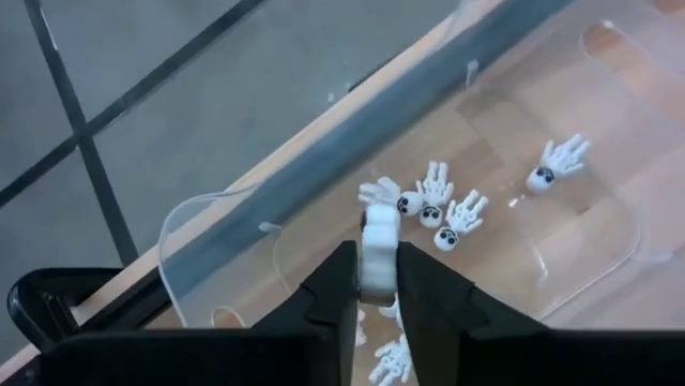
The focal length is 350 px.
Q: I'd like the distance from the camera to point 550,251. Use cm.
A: 17.5 centimeters
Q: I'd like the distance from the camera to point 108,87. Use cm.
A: 152.1 centimeters
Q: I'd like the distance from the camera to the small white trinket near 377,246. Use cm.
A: 10.1 centimeters
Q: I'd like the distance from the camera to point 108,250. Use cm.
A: 134.7 centimeters
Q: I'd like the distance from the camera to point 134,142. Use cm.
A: 141.4 centimeters
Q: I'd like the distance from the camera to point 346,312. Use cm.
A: 6.5 centimeters
